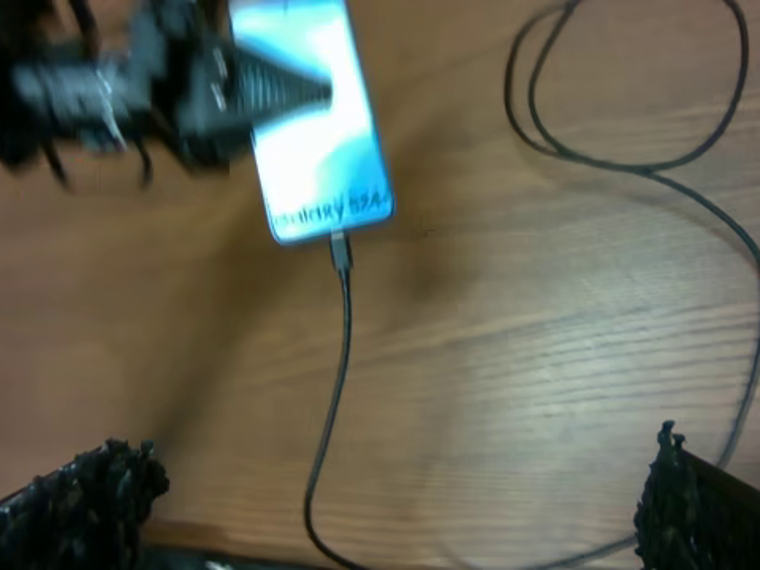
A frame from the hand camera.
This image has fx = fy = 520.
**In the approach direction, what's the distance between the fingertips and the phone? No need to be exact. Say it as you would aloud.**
twenty-four centimetres

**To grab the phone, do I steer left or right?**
left

